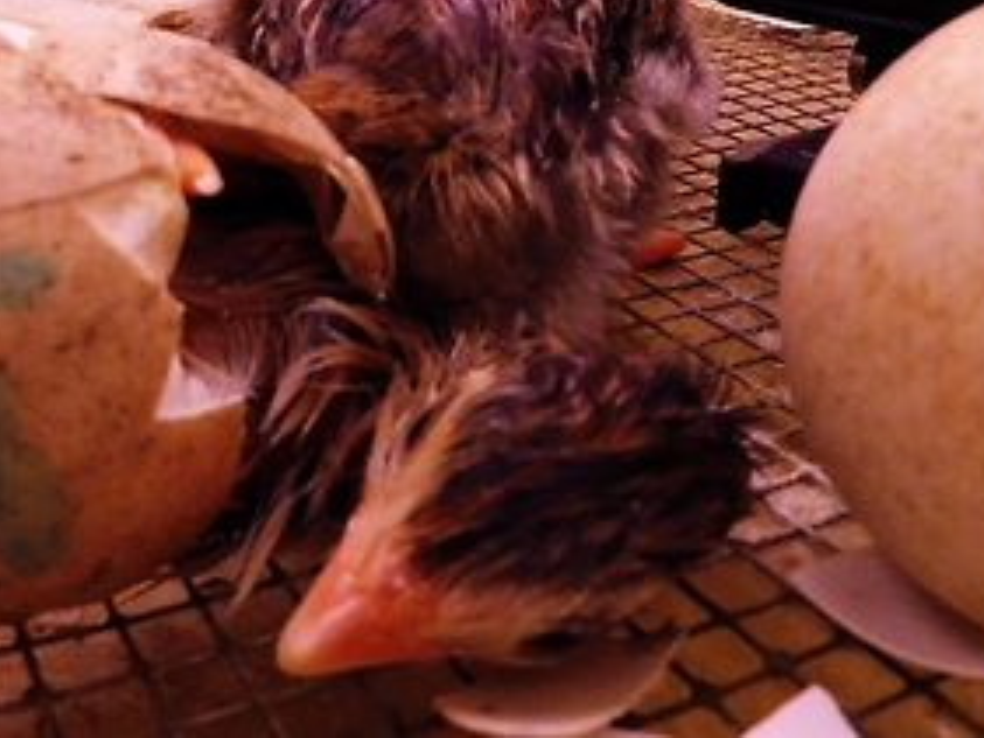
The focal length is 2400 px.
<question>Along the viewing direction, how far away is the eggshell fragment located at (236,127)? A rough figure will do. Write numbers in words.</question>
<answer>Eighteen centimetres</answer>
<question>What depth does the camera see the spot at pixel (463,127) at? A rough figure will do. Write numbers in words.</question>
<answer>Twenty centimetres</answer>
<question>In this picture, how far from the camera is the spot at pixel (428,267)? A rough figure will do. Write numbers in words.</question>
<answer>Twenty centimetres</answer>
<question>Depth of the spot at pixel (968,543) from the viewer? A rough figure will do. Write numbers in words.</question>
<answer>Seventeen centimetres</answer>
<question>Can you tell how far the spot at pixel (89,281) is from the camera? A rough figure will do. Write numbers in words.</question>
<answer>Sixteen centimetres</answer>
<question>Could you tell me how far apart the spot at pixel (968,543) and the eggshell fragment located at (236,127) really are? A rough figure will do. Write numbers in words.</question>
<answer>Six centimetres</answer>
